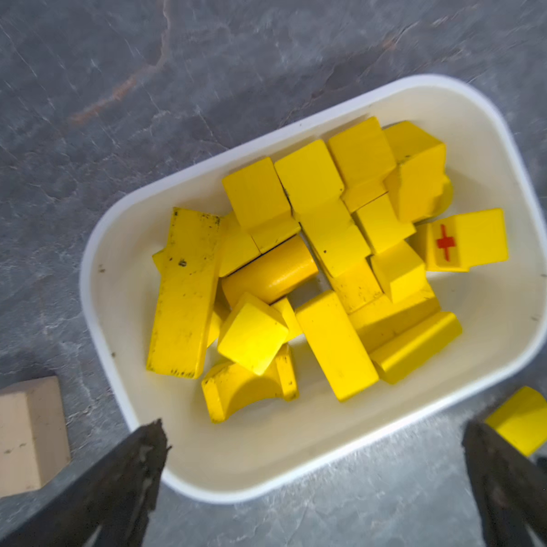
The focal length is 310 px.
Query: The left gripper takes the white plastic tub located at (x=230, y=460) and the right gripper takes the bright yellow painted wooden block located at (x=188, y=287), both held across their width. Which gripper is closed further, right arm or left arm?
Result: right arm
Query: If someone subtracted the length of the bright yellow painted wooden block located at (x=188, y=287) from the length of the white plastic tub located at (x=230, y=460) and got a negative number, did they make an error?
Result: yes
